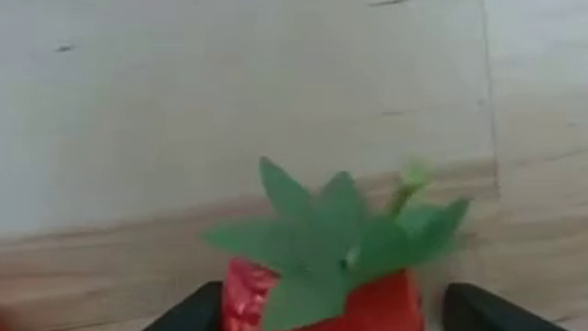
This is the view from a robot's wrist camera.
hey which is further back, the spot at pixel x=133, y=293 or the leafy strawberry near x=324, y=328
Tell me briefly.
Probably the spot at pixel x=133, y=293.
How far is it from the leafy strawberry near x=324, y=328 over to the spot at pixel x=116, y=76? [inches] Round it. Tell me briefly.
Somewhere around 2 in.
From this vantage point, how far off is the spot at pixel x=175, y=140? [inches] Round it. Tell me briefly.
Maybe 4 in.
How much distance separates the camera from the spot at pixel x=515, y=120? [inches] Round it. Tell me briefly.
Depth: 4 in.
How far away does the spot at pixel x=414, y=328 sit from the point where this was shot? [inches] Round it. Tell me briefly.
About 4 in.
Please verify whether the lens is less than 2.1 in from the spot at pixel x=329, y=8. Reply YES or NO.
NO
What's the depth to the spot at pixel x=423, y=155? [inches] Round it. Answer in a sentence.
That's 4 in.
